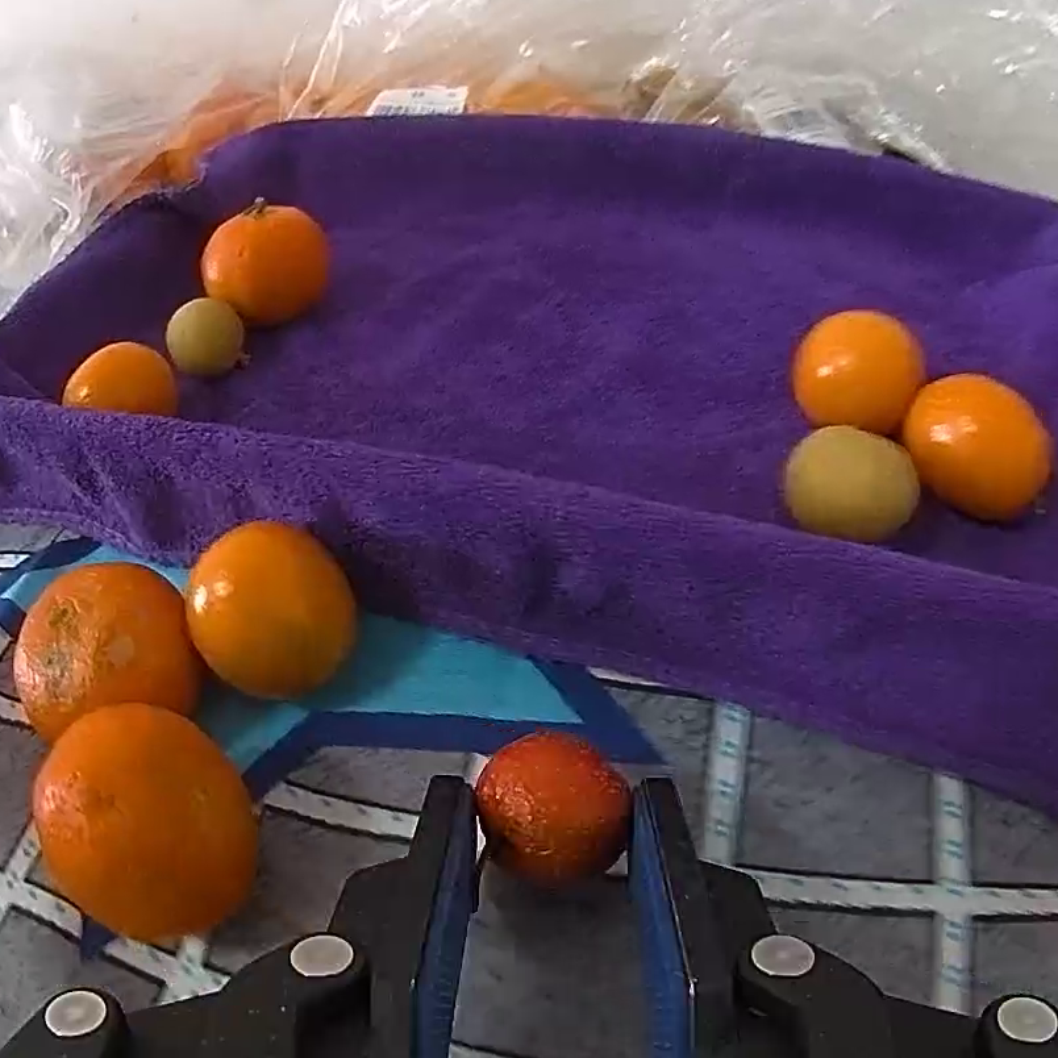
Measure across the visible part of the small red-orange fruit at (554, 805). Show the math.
Real span ≈ 2.3 cm
Opposite edges: (535, 733), (575, 881)
Apparent span = √((575 − 535)² + (881 − 733)²) = 153 px
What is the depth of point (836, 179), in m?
0.25
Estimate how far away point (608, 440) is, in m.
0.19
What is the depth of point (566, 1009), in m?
0.12
